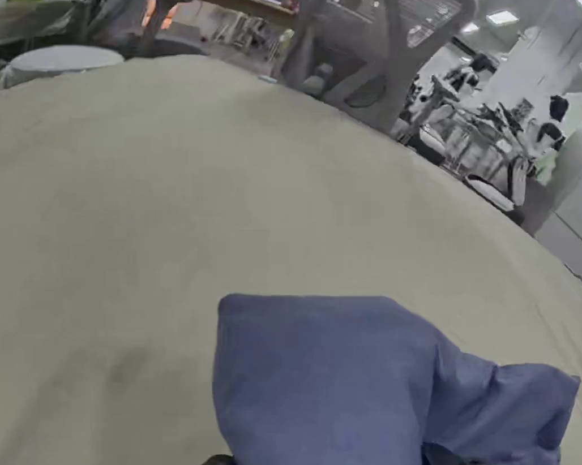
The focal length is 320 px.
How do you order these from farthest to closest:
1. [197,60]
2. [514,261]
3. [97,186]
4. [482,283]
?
[197,60] → [514,261] → [482,283] → [97,186]

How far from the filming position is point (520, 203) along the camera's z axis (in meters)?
2.65

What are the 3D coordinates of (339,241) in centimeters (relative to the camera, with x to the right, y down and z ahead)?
(4.3, 0.7, 28.1)

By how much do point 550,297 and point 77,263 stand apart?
70.2 centimetres

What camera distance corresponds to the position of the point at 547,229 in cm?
260.1

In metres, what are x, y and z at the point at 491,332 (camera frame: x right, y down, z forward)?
(0.196, 0.092, 0.263)

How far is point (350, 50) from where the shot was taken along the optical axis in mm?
837

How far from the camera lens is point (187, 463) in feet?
0.32

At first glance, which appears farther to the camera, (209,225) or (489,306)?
(489,306)

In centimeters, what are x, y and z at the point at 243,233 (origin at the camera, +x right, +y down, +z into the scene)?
(-3.5, 0.0, 23.5)

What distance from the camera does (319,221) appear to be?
296mm

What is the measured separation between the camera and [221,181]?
28.8cm

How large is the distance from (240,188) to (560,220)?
11.573 feet

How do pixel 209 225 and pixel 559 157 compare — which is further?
pixel 559 157

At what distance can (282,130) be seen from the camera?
49.4cm

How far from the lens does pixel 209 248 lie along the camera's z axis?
207mm

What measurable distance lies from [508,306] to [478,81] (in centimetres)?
368.7

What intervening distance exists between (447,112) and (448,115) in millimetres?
32

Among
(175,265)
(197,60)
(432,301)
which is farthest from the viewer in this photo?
(197,60)

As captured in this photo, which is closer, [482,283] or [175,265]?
[175,265]

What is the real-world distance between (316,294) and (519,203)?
3.30 m

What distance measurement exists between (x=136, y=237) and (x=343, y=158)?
0.38 metres

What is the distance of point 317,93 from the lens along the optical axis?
889 millimetres
